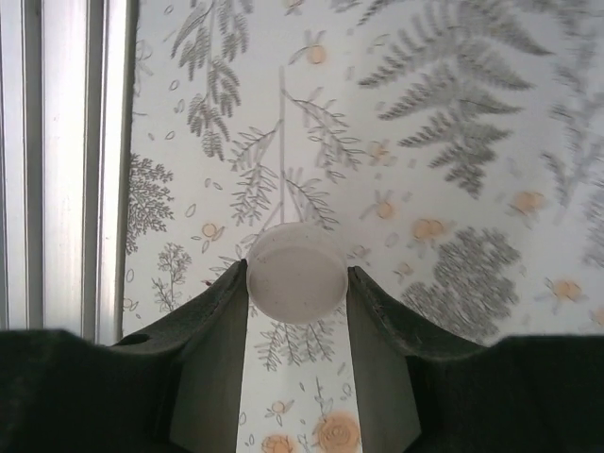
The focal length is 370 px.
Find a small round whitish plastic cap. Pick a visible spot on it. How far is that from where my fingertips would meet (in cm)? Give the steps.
Where the fingertips would meet: pixel (299, 272), depth ≈ 14.9 cm
Small round whitish plastic cap: pixel (296, 263), depth ≈ 13.5 cm
Forward = object depth - fingertip depth = 13.5 - 14.9 = -1.4 cm
Right of the fingertips ≈ -0.1 cm
Down from the fingertips ≈ -0.5 cm
Distance = √(forward² + right² + down²) = √((-1.4)² + (-0.1)² + (-0.5)²) = 1.5 cm
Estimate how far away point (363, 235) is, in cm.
20.8
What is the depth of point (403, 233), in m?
0.209
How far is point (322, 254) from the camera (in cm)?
13.4
